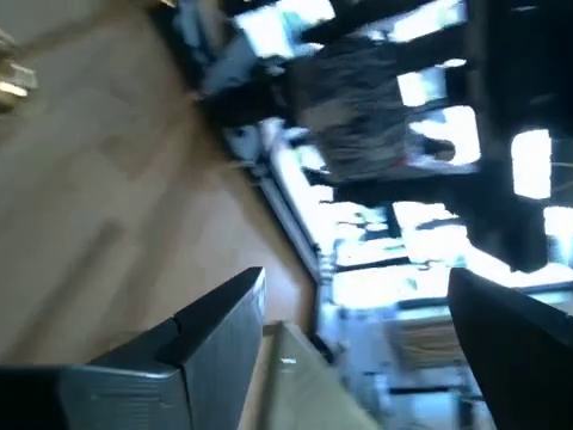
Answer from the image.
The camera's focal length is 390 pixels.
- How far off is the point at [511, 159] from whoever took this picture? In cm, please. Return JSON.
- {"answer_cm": 16.5}
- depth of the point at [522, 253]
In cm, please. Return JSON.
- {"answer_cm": 16.8}
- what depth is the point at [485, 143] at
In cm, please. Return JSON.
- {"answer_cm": 17.0}
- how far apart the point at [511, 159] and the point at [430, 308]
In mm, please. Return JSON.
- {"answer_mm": 3759}
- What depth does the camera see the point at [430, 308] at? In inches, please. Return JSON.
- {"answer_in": 140.8}
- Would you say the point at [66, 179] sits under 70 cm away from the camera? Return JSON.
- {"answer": true}
